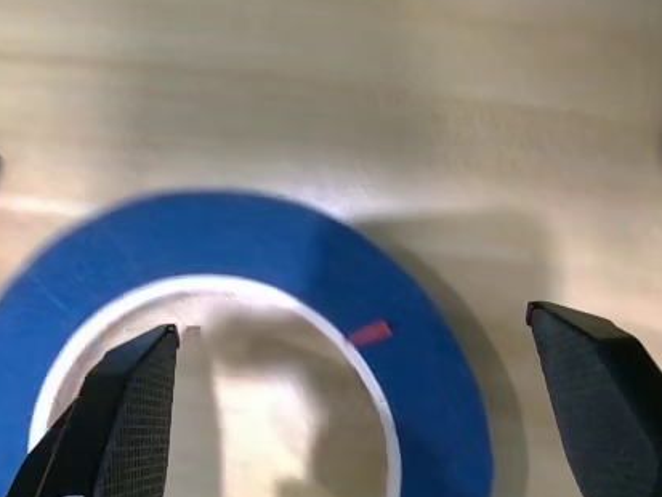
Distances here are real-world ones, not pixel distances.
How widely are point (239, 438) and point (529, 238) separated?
90mm

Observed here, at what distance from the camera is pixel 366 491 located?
15.7 centimetres

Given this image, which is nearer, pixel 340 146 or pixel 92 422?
pixel 92 422

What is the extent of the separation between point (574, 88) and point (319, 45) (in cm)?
6.6

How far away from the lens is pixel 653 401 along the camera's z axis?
8.8cm

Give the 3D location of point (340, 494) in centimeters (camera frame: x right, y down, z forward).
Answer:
(0.2, 6.3, 15.7)

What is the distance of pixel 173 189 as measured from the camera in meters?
0.16

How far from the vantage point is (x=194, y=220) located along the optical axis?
0.15m

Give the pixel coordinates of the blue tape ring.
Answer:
[443, 380]

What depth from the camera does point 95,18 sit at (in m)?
0.16

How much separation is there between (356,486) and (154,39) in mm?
125

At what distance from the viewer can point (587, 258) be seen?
16.2 cm

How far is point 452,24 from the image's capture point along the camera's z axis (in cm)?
16.5

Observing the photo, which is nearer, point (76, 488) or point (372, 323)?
point (76, 488)

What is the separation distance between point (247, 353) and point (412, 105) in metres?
0.08

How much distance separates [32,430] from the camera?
0.477ft

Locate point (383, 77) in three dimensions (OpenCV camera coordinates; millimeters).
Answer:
(13, -43, 164)

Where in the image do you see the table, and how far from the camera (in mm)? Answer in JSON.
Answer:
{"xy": [217, 61], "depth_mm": 163}
